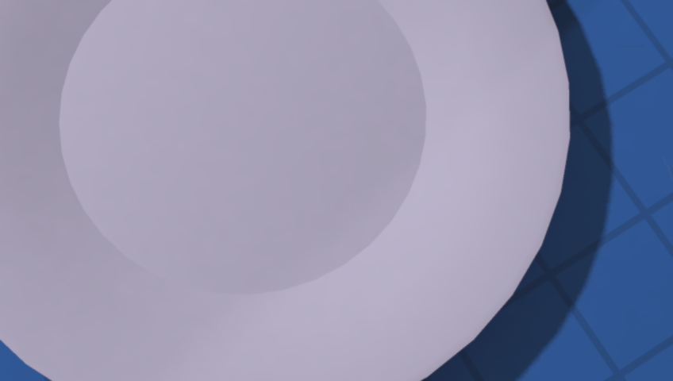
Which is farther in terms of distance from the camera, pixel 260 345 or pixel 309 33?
pixel 309 33

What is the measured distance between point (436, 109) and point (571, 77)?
5.5 cm

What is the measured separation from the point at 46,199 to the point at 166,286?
5.4 centimetres

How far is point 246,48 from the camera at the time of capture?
47.9cm

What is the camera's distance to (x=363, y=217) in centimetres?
46.3

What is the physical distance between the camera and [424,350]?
1.429 feet

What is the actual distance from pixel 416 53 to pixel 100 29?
0.392ft

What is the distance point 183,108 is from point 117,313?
3.18 inches

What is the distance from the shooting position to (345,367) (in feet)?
1.432

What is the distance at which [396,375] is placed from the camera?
433mm

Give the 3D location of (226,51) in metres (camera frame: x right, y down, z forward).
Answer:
(-0.041, -0.052, 0.478)

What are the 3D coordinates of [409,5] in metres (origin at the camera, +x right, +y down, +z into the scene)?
(0.028, -0.070, 0.482)

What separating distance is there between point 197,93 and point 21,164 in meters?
0.069

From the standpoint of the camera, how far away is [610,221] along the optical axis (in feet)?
1.535

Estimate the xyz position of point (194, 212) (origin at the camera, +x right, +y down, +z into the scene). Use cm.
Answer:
(-5.2, 0.8, 46.2)

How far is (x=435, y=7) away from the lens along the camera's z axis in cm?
47.9

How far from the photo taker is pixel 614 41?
1.596ft

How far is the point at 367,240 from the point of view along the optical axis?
460mm

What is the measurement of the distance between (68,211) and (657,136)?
0.220 m
